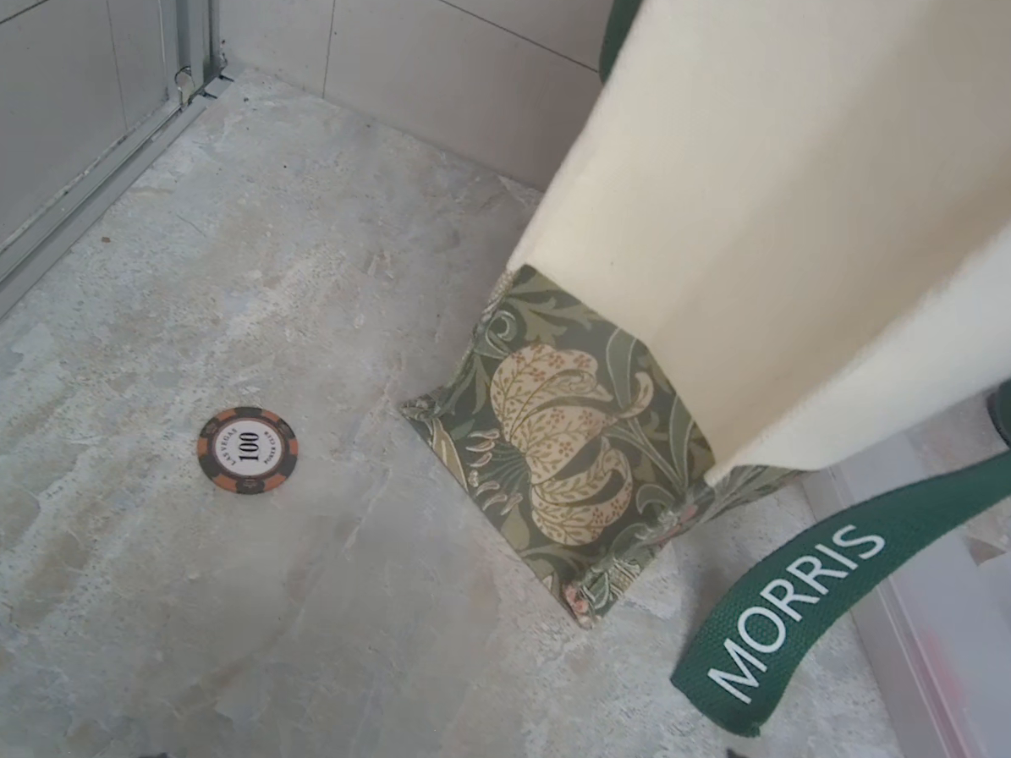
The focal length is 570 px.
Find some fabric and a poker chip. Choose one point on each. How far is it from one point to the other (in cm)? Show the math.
Fabric: at (561, 429), depth ≈ 22.4 cm
Poker chip: at (244, 442), depth ≈ 23.1 cm
Offset in the image plane ≈ 12.7 cm
Depth offset = 23.1 - 22.4 = 0.7 cm
Straight-line distance = sqrt(offset in the image plane^2 + depth offset^2) = sqrt(12.7^2 + 0.7^2) = 12.7 cm
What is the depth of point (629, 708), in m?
0.217
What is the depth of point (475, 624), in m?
0.217
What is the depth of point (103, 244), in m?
0.274
